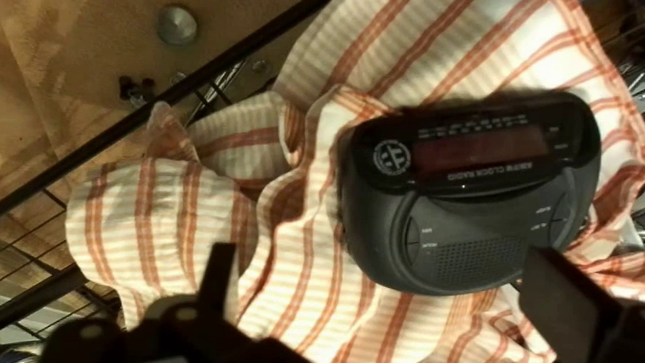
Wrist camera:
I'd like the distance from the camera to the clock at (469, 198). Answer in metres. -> About 0.272 metres.
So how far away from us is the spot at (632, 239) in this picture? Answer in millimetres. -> Looks like 388 millimetres.
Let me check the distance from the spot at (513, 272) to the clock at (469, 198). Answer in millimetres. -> Straight line: 68 millimetres.
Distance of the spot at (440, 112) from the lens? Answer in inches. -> Roughly 11.3 inches from the viewpoint.
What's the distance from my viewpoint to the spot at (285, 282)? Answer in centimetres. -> That's 28.1 centimetres.
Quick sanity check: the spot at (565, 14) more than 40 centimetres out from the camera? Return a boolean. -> False
